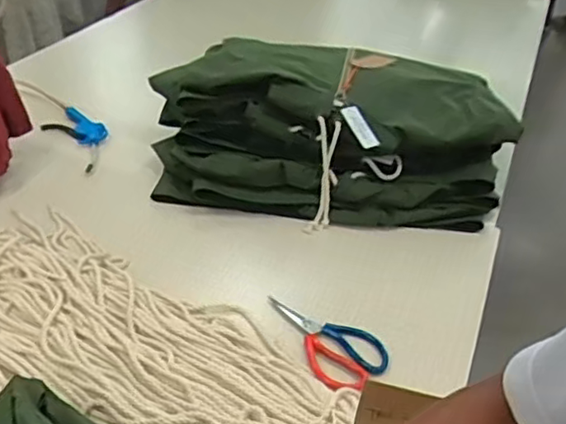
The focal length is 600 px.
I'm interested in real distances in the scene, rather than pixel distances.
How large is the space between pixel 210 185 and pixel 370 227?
0.923 ft

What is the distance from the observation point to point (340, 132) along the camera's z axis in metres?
1.009

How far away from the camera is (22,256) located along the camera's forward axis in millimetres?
877

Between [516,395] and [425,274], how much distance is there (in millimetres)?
613

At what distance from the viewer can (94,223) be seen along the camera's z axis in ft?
3.250

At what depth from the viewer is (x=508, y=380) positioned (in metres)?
0.382

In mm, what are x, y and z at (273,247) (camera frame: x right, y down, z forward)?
(-16, 58, 985)

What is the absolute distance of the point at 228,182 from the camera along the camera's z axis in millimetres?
1016

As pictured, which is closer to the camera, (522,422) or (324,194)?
(522,422)

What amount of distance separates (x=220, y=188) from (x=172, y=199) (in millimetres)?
87

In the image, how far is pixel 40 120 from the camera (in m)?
1.213

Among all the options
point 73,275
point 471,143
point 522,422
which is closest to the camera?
point 522,422

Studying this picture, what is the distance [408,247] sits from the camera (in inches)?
39.73

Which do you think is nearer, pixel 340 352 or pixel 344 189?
pixel 340 352

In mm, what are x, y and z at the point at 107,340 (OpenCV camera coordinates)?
(-226, 165, 771)

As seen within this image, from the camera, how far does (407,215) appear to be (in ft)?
3.391

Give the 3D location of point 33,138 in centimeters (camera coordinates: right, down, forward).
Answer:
(-47.7, -14.0, 114.5)

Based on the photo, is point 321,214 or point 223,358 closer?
point 223,358

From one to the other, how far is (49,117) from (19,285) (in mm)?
510

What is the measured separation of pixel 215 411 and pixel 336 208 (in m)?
0.444

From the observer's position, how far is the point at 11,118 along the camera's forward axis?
3.601 feet

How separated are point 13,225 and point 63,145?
257 millimetres

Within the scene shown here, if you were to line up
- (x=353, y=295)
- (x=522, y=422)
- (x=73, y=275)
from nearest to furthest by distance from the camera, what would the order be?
(x=522, y=422) < (x=73, y=275) < (x=353, y=295)
